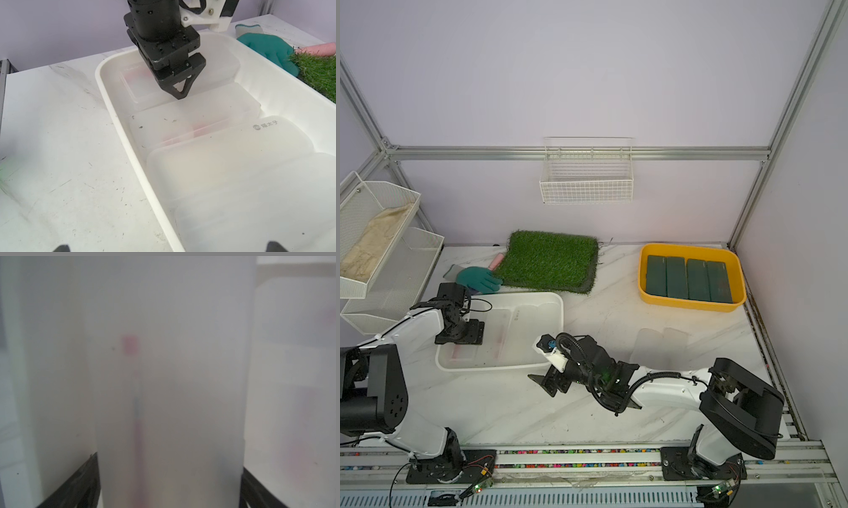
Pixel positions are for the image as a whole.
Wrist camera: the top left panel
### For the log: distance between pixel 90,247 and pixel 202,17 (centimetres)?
28.5

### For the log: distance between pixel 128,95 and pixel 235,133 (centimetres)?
16.5

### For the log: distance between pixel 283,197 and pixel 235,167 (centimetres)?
5.8

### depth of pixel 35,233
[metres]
0.227

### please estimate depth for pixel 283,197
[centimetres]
23.4

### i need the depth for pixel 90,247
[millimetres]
219

